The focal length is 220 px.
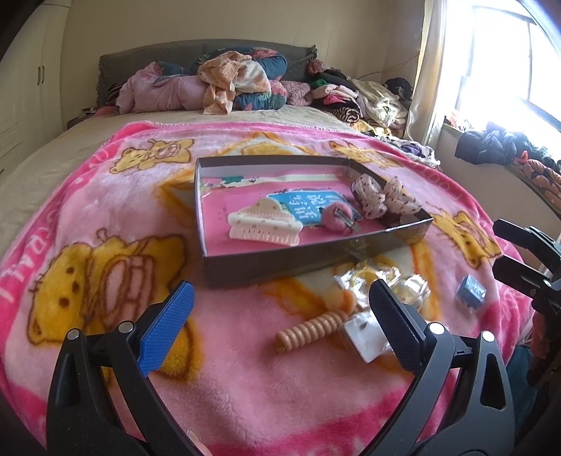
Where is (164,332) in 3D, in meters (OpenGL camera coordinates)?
(-0.048, -0.046, -0.073)

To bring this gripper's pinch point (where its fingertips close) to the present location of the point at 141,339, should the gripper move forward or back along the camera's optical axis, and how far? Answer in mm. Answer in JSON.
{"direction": "back", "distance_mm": 72}

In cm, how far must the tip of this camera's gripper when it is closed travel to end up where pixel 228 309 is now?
6.3

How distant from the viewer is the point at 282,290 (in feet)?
0.611

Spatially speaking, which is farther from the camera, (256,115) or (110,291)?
(256,115)

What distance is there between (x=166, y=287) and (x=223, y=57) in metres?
1.298

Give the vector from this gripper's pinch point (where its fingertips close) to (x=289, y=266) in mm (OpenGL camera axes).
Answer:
(9, -2, -55)

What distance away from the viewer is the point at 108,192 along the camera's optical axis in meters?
0.276

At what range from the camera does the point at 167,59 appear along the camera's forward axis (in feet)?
4.287

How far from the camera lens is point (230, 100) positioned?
1009 millimetres

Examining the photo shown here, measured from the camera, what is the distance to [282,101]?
115.8cm

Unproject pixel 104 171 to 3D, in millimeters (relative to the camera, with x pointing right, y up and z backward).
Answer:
(-370, 110, -335)

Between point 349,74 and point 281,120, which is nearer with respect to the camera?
point 281,120

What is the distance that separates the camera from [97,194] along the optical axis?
0.264 m

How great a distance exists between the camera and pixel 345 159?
415 millimetres

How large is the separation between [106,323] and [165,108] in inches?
50.17

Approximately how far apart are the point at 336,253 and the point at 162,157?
401 millimetres

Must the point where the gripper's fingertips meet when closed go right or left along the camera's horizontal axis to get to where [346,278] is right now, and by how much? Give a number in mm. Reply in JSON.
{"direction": "right", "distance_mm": 58}

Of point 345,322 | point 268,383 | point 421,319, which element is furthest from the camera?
point 345,322

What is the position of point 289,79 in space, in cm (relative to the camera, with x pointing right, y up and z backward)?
(9.4, 134.5, -169.4)

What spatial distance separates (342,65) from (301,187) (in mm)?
2400

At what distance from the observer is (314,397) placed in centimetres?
11.4

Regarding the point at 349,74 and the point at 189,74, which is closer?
the point at 189,74

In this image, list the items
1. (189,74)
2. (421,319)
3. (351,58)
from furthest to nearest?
1. (351,58)
2. (189,74)
3. (421,319)

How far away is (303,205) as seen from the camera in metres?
0.298

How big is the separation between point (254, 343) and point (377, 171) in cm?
48.1

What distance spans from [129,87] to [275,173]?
161.9 centimetres
